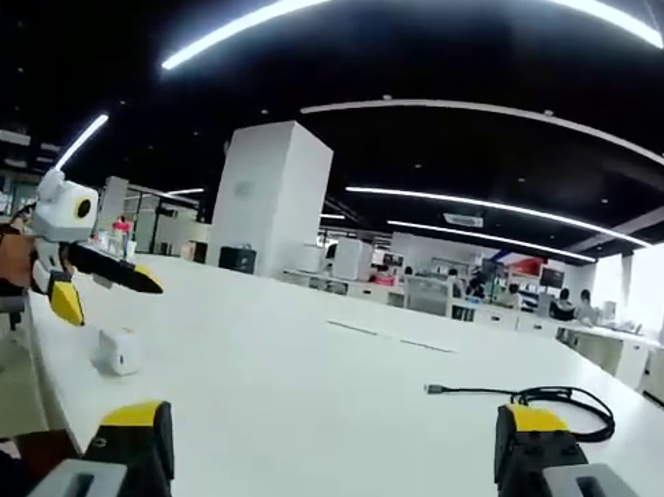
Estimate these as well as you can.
The z-distance from the camera to point [321, 251] is three hundred fifteen centimetres.
The distance separating point [567, 388] and point [431, 215] is roughly five hundred fifty-four centimetres.
The depth of point [323, 137] exceeds that of point [559, 329] by one hundred ninety-one centimetres.
The camera depth at point [238, 70] is two hundred fifty-six centimetres.
In this image, the depth of point [567, 388] is roughly thirty centimetres.
Point [556, 403] lies at roughly twenty-seven centimetres from the camera.
The real-world distance between point [321, 251] and point [238, 70] is approximately two hundred twenty-five centimetres.
Point [431, 215] lies at roughly five hundred fifty-two centimetres from the camera.
